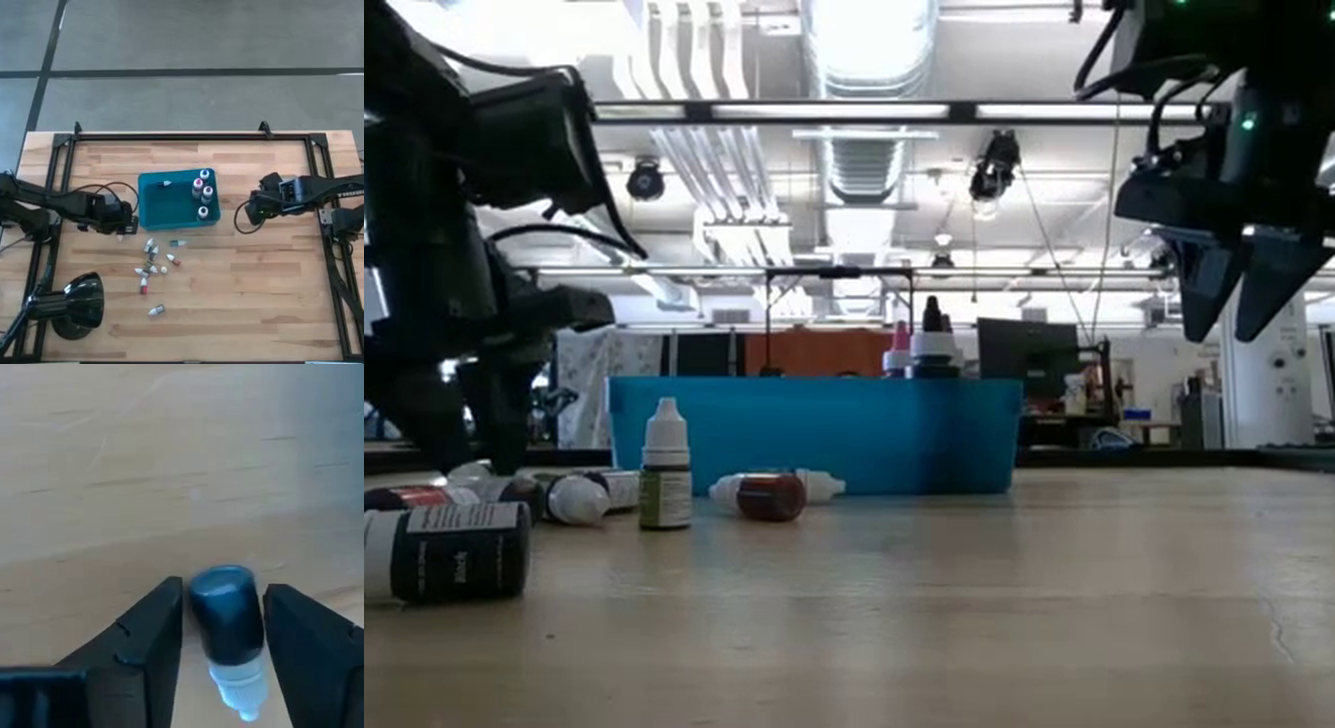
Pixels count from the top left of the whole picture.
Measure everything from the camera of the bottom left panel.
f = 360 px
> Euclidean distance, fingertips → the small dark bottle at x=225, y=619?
0.3 in
